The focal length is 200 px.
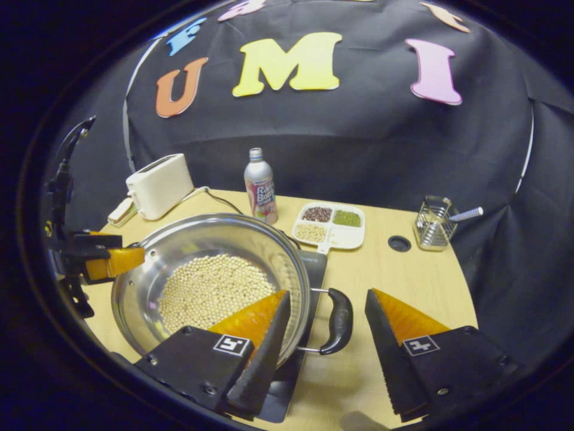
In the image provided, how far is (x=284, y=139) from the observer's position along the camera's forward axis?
1.801 ft

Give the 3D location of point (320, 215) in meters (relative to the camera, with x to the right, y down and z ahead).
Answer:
(0.081, 0.001, 0.471)

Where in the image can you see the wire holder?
(434,224)

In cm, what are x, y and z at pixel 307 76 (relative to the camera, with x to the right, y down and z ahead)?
(2.9, -44.3, 40.5)

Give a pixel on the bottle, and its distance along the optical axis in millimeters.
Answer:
(259, 187), 414 millimeters

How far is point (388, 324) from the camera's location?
82 mm

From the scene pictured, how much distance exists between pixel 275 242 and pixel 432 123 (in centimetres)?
52.7

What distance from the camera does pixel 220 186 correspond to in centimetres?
73.9

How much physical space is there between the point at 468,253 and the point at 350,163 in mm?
671

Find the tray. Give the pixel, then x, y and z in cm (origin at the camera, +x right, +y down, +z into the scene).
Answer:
(331, 224), at (10.1, 2.4, 43.2)

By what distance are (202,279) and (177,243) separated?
0.075 meters

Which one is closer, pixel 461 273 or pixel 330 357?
pixel 330 357

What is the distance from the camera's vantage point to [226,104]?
519 mm

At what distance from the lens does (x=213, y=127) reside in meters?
0.583

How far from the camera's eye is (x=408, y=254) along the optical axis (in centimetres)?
33.2

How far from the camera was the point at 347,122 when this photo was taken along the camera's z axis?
1.492 ft

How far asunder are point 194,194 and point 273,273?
0.568m

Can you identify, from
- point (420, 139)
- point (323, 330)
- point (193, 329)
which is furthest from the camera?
point (420, 139)

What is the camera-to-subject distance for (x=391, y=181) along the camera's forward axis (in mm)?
512

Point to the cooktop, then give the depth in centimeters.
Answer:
[316, 266], 29.4 centimeters

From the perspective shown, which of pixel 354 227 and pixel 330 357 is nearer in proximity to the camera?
pixel 330 357

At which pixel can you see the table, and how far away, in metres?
[421, 281], 0.270 metres

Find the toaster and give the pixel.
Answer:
(159, 186)
